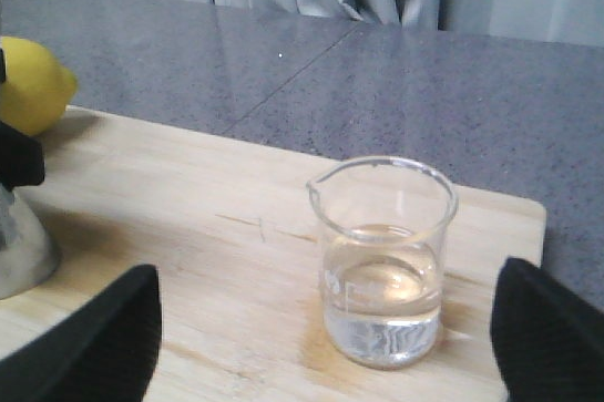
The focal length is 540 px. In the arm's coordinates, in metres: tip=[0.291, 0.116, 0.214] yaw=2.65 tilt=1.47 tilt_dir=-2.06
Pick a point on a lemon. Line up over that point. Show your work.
Lemon: pixel (38, 89)
Going straight down, the gripper lands: below the picture
Gap right in the picture ≈ -0.169 m
Gap up in the picture ≈ 0.212 m
Picture right, in the arm's axes = (cos(yaw), sin(yaw)) = (cos(2.65), sin(2.65)) = (-0.882, 0.472)
Picture up, in the arm's axes = (-sin(yaw), cos(yaw)) = (-0.472, -0.882)
Move = gap right × picture right + gap up × picture up = -0.169 × (-0.882, 0.472) + 0.212 × (-0.472, -0.882) = (0.049, -0.267) m
New position = tip + move = (0.291, 0.116) + (0.049, -0.267) = (0.340, -0.151) m
Length of the move = √(0.049² + (-0.267)²) = 0.271 m
Lined up before moving (within 0.02 m)? 0.271 ≥ 0.02, so no
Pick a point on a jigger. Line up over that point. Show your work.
Jigger: pixel (16, 255)
Going straight down, the gripper lands: below the picture
Gap right in the picture ≈ -0.132 m
Gap up in the picture ≈ 0.092 m
Picture right, in the arm's axes = (cos(yaw), sin(yaw)) = (cos(2.65), sin(2.65)) = (-0.882, 0.472)
Picture up, in the arm's axes = (-sin(yaw), cos(yaw)) = (-0.472, -0.882)
Move = gap right × picture right + gap up × picture up = -0.132 × (-0.882, 0.472) + 0.092 × (-0.472, -0.882) = (0.073, -0.143) m
New position = tip + move = (0.291, 0.116) + (0.073, -0.143) = (0.364, -0.027) m
Length of the move = √(0.073² + (-0.143)²) = 0.161 m
Lined up before moving (within 0.02 m)? 0.161 ≥ 0.02, so no
